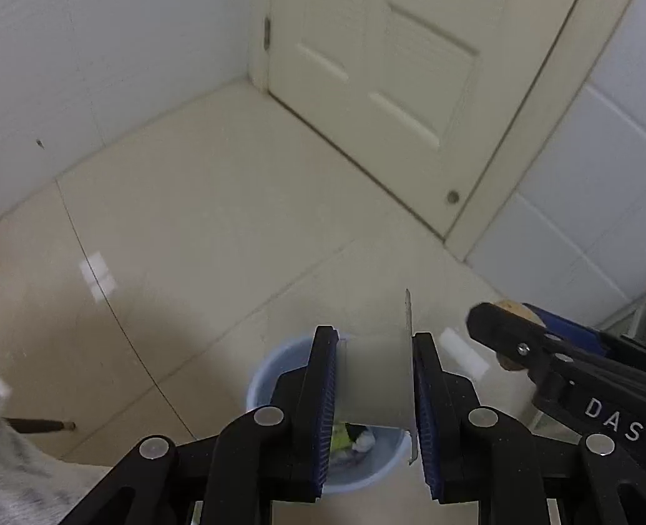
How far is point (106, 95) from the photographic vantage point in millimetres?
615

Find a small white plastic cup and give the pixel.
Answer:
[376, 378]

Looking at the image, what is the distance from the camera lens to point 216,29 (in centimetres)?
63.9

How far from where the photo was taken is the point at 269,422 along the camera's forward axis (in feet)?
0.257

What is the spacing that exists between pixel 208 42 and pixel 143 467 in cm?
76.8

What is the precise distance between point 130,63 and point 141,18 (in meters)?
0.088

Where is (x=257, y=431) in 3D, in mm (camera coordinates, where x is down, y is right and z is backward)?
(35, -14, -76)

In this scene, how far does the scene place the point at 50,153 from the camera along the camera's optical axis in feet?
2.042

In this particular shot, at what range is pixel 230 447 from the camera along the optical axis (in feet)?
0.232

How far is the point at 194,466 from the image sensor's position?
7.2cm

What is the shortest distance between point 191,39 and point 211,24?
0.155ft

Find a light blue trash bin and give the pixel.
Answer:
(270, 373)

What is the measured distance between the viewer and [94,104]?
61.3cm

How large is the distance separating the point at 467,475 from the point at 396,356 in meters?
0.047

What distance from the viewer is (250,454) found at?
0.070m

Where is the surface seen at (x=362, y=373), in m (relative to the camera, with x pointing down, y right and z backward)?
(0.033, 0.011, -0.111)

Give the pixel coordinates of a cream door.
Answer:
(432, 26)
